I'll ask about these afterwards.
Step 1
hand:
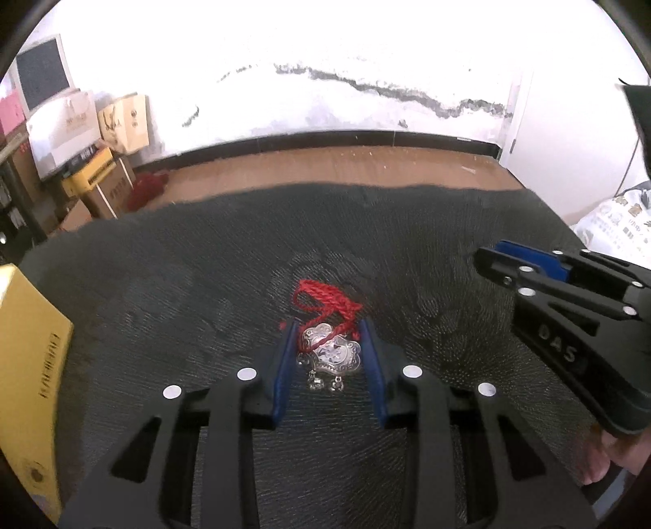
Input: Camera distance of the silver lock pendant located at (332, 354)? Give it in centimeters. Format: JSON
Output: {"answer_cm": 11.3}
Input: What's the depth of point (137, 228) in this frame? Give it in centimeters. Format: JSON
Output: {"answer_cm": 26.6}
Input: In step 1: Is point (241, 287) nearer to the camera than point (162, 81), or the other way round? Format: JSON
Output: {"answer": "point (241, 287)"}
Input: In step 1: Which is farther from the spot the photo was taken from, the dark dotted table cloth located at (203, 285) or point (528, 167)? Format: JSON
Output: {"answer": "point (528, 167)"}
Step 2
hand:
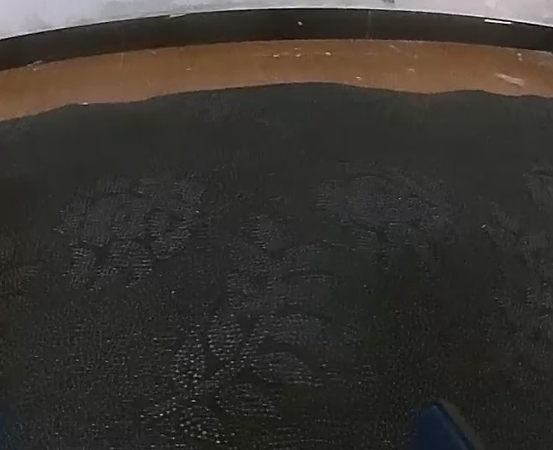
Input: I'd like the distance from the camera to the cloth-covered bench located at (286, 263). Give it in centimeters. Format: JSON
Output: {"answer_cm": 28.9}
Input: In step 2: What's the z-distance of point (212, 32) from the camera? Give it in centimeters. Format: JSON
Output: {"answer_cm": 150.7}
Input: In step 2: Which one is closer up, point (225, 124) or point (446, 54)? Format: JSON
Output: {"answer": "point (225, 124)"}
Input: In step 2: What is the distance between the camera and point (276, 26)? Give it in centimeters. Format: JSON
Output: {"answer_cm": 153.5}
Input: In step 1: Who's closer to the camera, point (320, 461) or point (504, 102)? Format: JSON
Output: {"answer": "point (320, 461)"}
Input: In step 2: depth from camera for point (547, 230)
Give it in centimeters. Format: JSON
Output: {"answer_cm": 32.6}
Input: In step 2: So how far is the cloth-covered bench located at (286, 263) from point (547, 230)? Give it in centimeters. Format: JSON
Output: {"answer_cm": 18.9}
